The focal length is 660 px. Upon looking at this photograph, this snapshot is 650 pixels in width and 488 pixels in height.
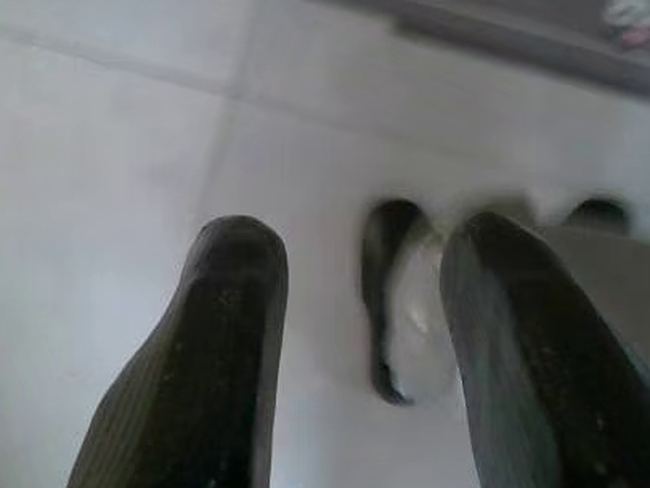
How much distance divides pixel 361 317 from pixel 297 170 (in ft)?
0.51

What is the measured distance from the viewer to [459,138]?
61.9cm

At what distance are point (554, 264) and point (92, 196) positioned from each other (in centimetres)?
58.1

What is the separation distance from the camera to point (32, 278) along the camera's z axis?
61.5 centimetres

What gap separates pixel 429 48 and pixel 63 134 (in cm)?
35.1

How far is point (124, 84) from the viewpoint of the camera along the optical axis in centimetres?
59.4

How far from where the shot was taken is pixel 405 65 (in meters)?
0.61

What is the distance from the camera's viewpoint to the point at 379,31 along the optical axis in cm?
60.0

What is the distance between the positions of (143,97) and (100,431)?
0.57m

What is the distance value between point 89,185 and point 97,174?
1.3cm

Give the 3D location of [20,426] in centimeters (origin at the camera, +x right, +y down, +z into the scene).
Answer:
(-29.9, 17.8, 64.0)

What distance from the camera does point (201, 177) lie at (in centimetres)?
61.1

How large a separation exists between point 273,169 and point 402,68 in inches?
6.07

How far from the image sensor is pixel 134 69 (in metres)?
0.59

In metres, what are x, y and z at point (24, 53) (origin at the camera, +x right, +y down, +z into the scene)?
(-0.276, -0.175, 0.584)

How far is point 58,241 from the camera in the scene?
611mm

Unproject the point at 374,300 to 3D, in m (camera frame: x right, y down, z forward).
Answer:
(0.046, 0.052, 0.611)

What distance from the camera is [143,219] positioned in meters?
0.61
